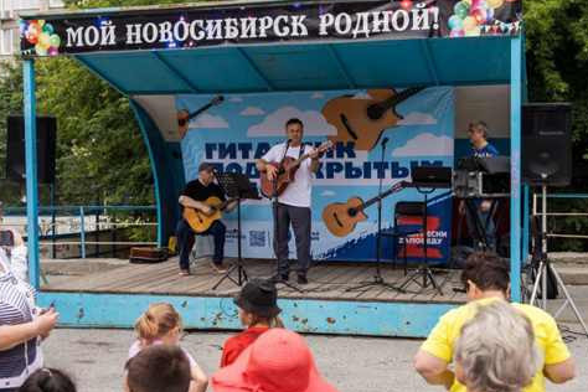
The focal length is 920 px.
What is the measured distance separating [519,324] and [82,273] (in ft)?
40.4

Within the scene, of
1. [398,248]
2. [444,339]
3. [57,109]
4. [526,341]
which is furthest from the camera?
[57,109]

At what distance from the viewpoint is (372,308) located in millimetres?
8807

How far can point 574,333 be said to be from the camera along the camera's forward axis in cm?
909

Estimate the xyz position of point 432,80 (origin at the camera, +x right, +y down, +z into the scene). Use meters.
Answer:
(1.67, -1.40, 11.29)

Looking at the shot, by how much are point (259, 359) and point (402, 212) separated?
8.15 m

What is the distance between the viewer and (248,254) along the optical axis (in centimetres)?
1199

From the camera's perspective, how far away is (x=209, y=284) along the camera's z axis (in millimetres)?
9952

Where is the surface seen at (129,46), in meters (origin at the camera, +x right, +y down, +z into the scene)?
(-1.58, -1.44, 8.87)

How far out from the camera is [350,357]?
8023 millimetres

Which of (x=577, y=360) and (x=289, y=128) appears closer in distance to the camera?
(x=577, y=360)

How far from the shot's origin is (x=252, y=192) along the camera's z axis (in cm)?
997

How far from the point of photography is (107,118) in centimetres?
1690

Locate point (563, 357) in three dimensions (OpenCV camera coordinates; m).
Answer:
(1.06, 0.63, 3.64)

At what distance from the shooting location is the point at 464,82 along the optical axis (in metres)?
11.4

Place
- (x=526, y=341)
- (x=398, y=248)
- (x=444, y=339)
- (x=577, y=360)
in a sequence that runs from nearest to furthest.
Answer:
(x=526, y=341) < (x=444, y=339) < (x=577, y=360) < (x=398, y=248)

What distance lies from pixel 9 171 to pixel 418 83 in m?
4.99

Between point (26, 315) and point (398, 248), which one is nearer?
point (26, 315)

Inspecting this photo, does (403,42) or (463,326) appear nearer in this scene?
(463,326)

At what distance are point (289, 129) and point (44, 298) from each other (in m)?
3.16

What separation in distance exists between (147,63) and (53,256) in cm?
640

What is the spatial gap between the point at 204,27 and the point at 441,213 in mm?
4143

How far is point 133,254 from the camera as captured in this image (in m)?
12.7
